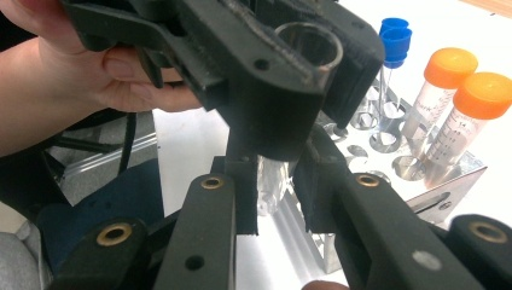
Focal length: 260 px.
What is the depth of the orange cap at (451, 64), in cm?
13.9
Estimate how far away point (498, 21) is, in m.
0.353
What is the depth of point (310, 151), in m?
0.082
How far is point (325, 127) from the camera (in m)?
0.191
